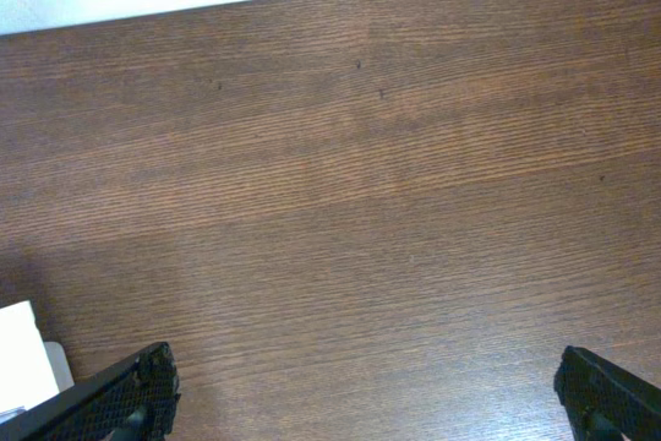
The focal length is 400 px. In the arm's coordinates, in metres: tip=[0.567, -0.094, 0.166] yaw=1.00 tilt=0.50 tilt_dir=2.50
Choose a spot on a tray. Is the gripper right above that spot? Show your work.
Tray: at (9, 357)
Going straight down, the gripper lands at: (357, 290)
Error right in the picture: about -0.214 m
Error up in the picture: about -0.040 m
Picture right, in the arm's axes = (cos(yaw), sin(yaw)) = (cos(1.00), sin(1.00)) = (0.540, 0.841)
Picture up, in the arm's axes = (-sin(yaw), cos(yaw)) = (-0.841, 0.540)
Move = error right * picture right + error up * picture up = -0.214 * (0.540, 0.841) + (-0.040) * (-0.841, 0.540) = (-0.082, -0.202) m
Target = tip + move = (0.567, -0.094) + (-0.082, -0.202) = (0.485, -0.296) m
Length of the move = sqrt((-0.082)^2 + (-0.202)^2) = 0.218 m
Lined up (within 0.02 m)? 0.218 >= 0.02, so no
